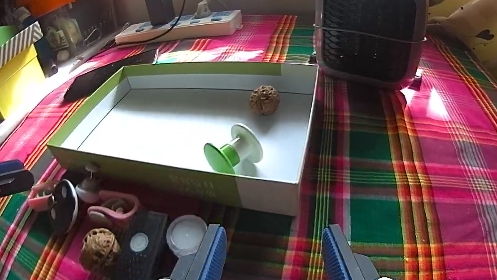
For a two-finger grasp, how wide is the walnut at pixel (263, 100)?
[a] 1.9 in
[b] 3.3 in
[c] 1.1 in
c
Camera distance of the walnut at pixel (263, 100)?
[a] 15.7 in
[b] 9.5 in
b
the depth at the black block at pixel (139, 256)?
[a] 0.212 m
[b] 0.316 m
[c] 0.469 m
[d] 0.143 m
d
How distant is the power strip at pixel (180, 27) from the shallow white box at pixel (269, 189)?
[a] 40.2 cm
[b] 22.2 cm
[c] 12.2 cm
a
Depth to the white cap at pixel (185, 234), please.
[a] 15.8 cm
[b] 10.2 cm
a
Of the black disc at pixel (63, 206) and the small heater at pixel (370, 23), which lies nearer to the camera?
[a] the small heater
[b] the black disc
b
